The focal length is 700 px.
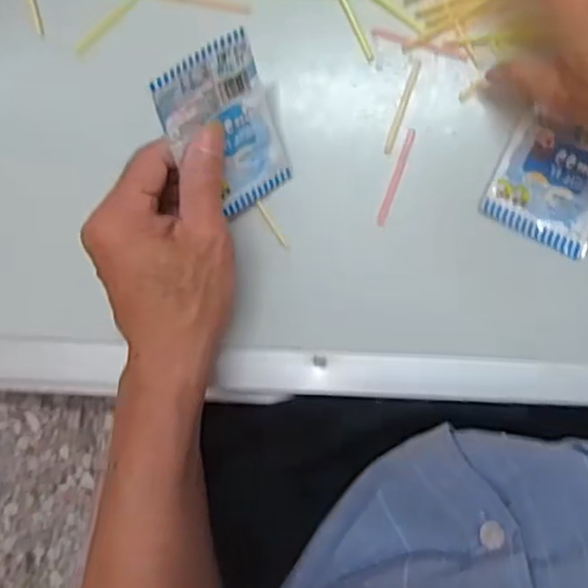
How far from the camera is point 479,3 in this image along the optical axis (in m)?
0.410

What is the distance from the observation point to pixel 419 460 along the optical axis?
1.219ft

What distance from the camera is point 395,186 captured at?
433 mm

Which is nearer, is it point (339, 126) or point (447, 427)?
point (447, 427)

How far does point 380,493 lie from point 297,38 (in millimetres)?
272

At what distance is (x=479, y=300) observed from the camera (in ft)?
1.451

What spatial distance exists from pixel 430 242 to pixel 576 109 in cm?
13.8

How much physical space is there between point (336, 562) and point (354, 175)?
213 mm

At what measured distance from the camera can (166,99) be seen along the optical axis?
14.25 inches

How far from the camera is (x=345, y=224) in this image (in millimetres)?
438

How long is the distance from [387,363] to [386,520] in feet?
0.323

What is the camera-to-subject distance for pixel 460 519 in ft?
1.167

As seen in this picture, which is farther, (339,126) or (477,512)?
(339,126)

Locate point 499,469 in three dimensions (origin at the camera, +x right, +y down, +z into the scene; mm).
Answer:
(100, 79, 351)

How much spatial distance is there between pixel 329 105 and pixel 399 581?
0.264 metres

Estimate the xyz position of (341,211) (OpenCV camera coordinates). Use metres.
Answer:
(0.032, -0.055, 0.437)

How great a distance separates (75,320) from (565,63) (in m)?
0.410

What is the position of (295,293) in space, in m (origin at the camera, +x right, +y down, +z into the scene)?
(0.003, -0.004, 0.443)

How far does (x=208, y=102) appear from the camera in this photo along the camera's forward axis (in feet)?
1.255

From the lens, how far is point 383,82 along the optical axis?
427mm
